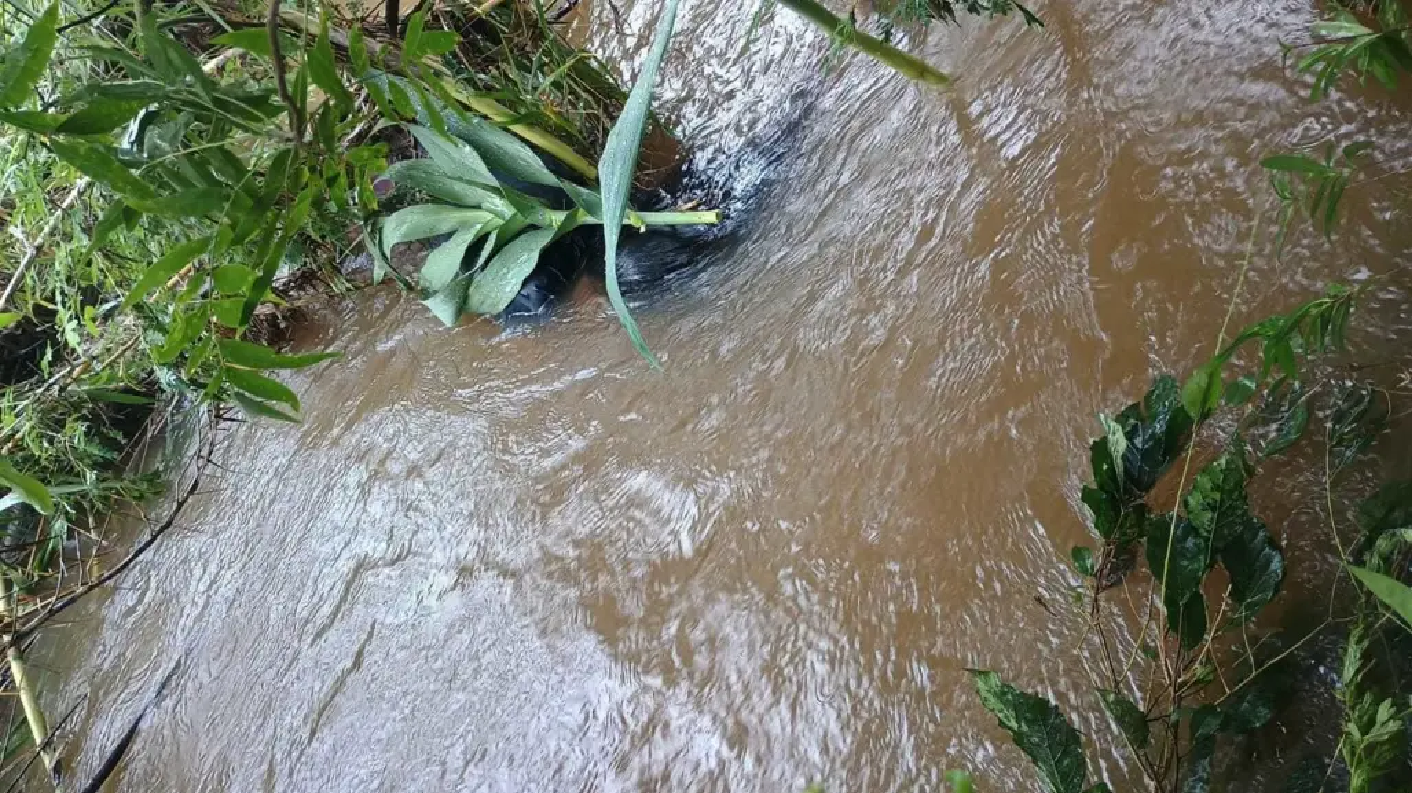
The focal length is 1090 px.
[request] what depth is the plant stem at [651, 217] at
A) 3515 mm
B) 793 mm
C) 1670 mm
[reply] C
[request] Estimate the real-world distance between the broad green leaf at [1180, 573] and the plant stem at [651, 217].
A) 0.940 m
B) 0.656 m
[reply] A
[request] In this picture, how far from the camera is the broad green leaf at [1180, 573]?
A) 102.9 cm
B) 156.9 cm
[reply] A
